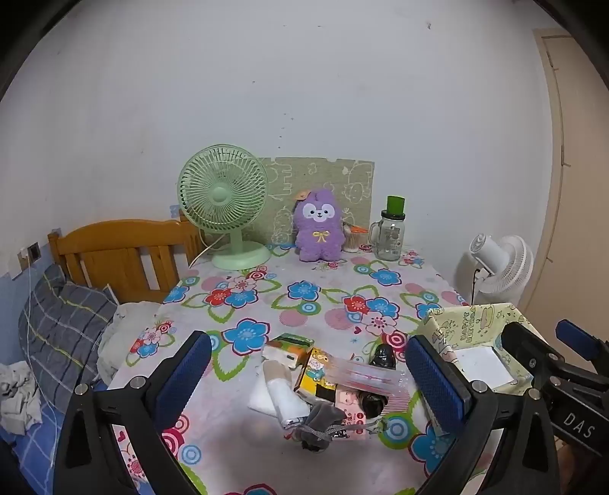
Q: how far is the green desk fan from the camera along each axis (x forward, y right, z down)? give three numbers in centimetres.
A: (47.0, -18.4, -17.8)
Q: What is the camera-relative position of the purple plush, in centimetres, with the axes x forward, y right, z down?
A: (64.1, 3.6, -7.7)
